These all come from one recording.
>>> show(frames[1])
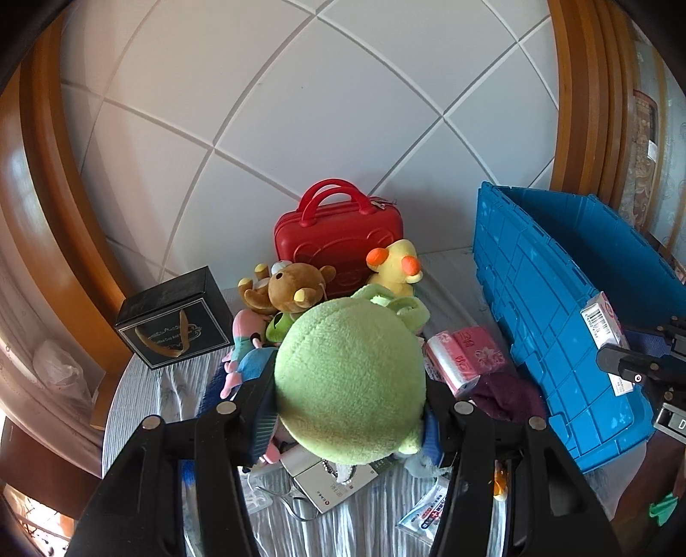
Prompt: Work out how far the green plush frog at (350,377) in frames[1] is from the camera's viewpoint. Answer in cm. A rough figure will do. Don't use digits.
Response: eight centimetres

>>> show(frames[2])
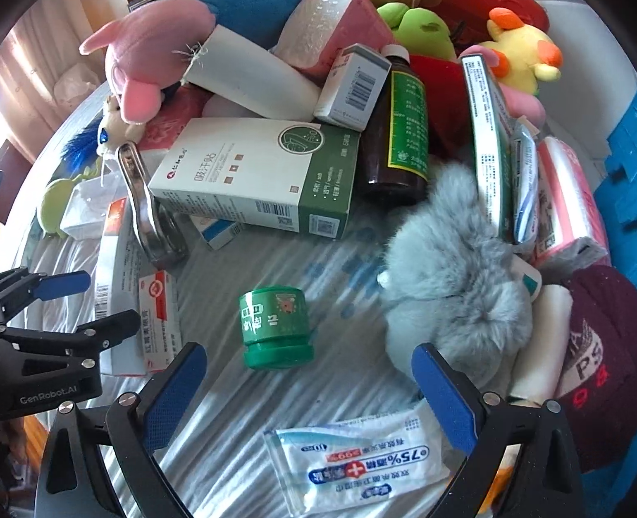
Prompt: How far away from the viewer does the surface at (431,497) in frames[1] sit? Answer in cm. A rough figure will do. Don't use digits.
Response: thirty-two centimetres

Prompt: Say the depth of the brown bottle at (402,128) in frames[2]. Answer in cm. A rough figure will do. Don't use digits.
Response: thirteen centimetres

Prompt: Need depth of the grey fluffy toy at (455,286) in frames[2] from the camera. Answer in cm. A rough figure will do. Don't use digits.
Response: eleven centimetres

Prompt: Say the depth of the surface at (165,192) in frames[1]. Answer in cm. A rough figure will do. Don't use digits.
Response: fifty-eight centimetres

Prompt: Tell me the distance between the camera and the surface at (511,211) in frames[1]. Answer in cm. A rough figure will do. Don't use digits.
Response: forty centimetres

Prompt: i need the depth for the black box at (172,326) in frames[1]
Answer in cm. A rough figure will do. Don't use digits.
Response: fifty-three centimetres

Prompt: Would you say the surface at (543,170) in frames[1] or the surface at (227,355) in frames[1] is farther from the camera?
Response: the surface at (543,170) in frames[1]

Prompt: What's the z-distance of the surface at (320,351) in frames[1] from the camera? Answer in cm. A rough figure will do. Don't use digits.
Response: nine centimetres

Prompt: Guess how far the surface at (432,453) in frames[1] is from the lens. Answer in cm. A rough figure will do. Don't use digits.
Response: seven centimetres

